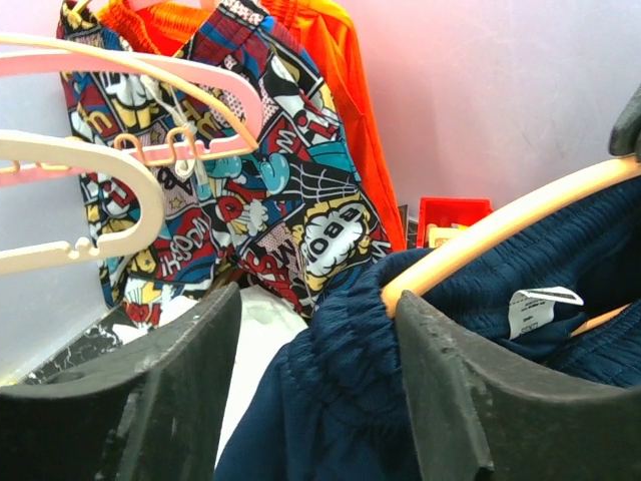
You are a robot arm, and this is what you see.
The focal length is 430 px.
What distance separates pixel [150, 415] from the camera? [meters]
0.072 m

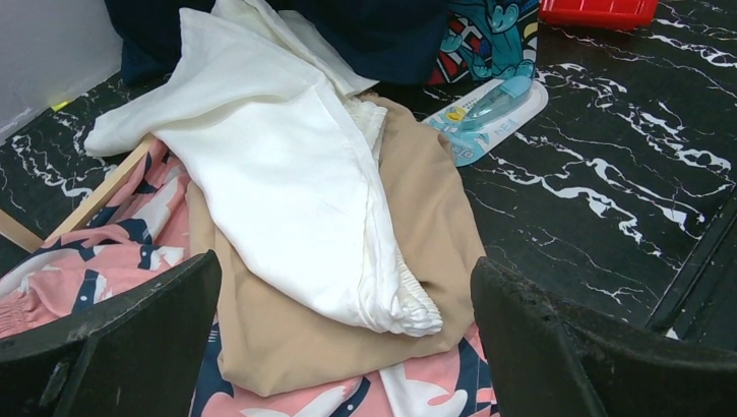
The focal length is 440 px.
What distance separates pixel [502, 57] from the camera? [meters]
0.493 m

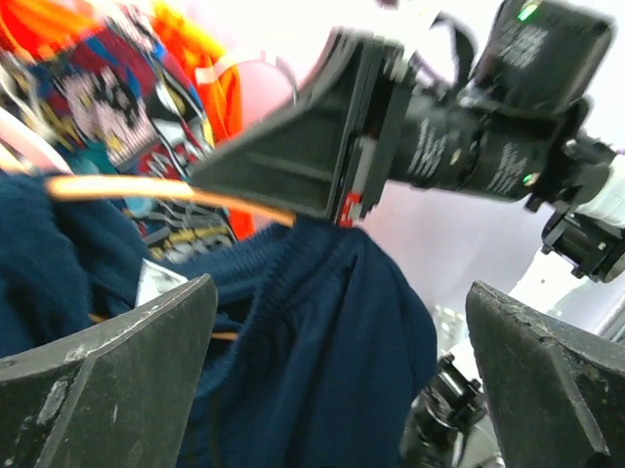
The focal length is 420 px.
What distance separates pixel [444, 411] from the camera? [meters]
0.549 m

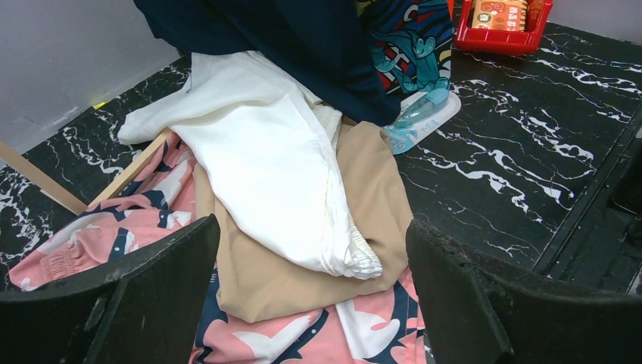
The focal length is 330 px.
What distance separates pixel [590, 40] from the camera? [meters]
0.536 m

